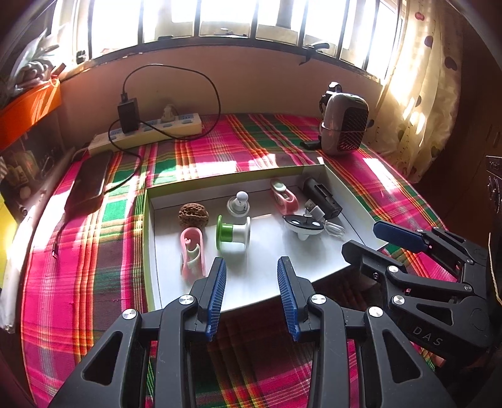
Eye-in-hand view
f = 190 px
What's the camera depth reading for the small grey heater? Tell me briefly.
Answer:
Around 31.0 cm.
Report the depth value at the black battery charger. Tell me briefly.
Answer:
About 23.3 cm from the camera.
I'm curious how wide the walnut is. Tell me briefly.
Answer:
Best guess: 3.2 cm.
